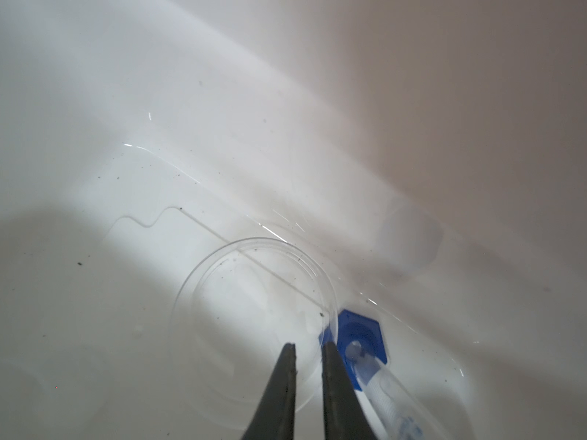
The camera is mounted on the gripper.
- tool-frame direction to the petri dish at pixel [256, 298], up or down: down
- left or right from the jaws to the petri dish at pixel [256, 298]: left
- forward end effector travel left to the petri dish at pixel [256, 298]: 56 mm
